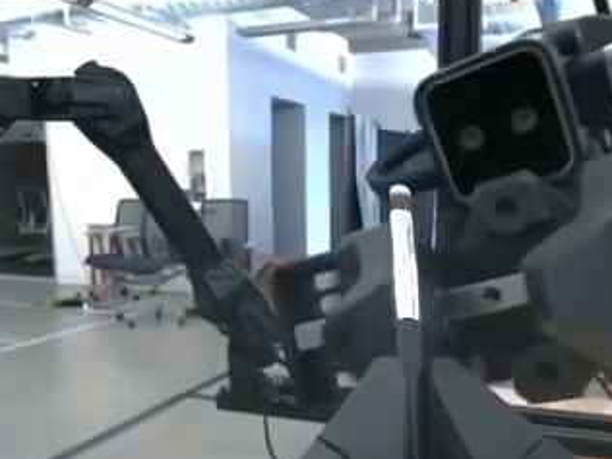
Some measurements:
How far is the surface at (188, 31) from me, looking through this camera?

From the lens, the surface at (188, 31) is about 18 feet away.

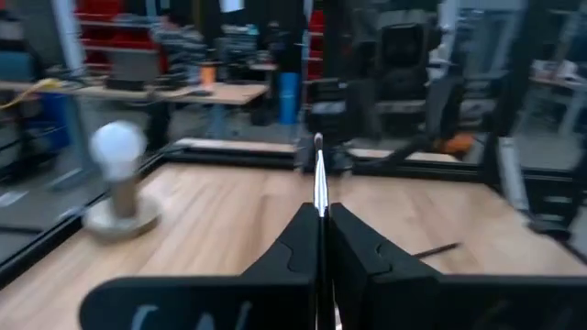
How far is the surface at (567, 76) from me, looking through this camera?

From the lens, the surface at (567, 76) is about 13 feet away.

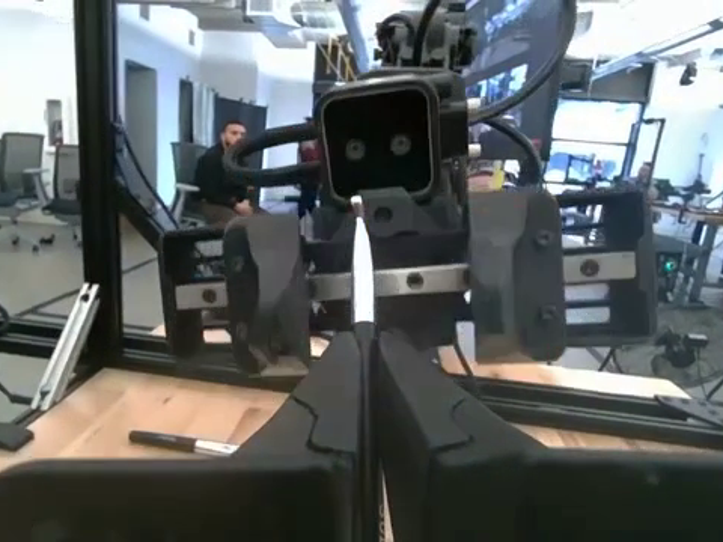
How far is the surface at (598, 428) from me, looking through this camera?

From the lens, the surface at (598, 428) is about 2 feet away.

